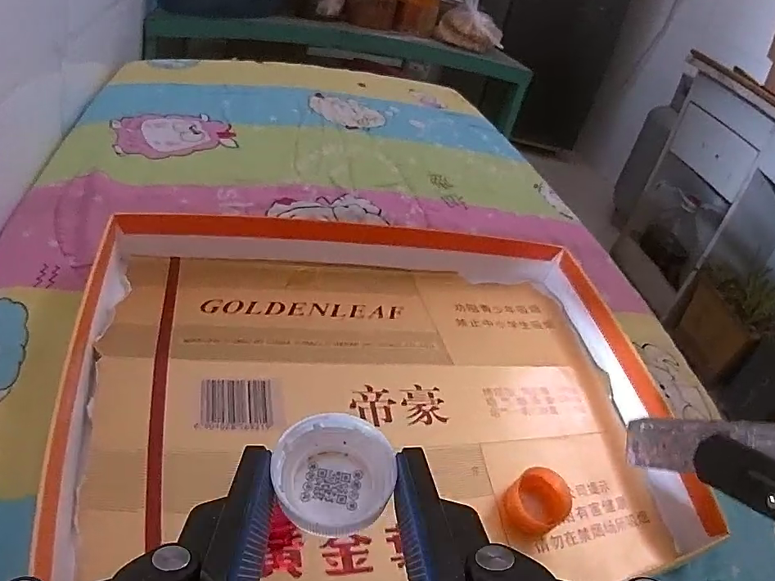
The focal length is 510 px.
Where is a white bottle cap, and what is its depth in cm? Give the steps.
Location: (333, 484)
Endpoints: (330, 413), (337, 536)
Size in pixels = √((337 - 330)² + (536 - 413)²) = 123 px
Actual size ≈ 3.1 cm
Distance from the camera = focal length × actual size / size in pixels = 510 × 3.1 / 123 = 12.9 cm
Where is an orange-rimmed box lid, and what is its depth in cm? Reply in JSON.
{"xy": [348, 231], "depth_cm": 30.3}
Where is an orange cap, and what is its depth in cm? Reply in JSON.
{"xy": [538, 499], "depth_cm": 21.5}
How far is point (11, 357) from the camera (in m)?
0.221
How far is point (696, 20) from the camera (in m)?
1.421
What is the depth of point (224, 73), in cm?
58.4
